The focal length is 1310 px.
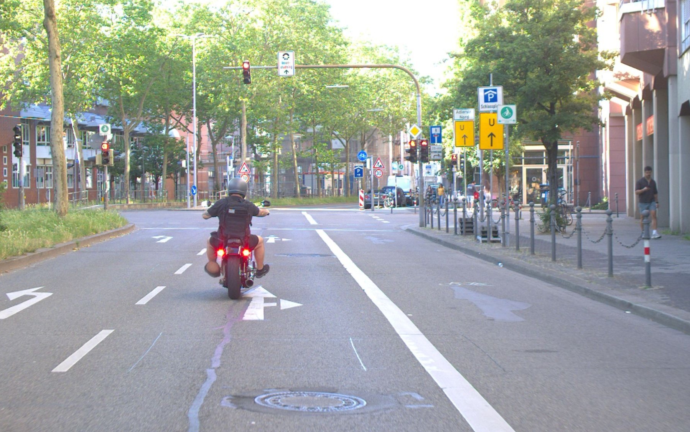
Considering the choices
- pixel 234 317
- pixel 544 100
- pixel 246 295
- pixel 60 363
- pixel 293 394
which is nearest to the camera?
pixel 293 394

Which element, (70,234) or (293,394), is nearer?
(293,394)

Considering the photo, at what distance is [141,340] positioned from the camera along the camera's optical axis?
13.2 meters

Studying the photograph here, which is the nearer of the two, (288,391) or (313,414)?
(313,414)

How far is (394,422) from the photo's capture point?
8.77 metres

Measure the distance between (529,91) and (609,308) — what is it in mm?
19556

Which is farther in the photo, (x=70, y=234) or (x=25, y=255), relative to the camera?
(x=70, y=234)

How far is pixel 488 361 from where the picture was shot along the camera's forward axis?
1186cm

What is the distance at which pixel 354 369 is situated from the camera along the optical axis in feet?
36.7

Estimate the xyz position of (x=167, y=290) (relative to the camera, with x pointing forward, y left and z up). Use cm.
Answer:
(1946, 263, -110)

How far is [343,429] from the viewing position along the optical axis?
27.8 feet

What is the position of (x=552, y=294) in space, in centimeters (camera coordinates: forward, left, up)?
(1940, -306, -115)

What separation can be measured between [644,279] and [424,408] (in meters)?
12.1

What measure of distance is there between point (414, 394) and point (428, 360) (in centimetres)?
206

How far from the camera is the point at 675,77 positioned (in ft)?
117

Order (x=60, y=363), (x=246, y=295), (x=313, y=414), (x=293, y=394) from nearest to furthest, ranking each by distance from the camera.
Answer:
(x=313, y=414) < (x=293, y=394) < (x=60, y=363) < (x=246, y=295)

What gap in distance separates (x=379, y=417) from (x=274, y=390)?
119cm

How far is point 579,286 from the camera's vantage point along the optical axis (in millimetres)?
19568

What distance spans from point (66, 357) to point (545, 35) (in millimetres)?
25385

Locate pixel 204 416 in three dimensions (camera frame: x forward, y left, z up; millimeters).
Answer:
(8866, 946, -1339)

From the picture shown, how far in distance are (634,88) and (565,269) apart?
24358mm

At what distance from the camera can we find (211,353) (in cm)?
1236

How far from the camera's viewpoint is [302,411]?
30.4ft
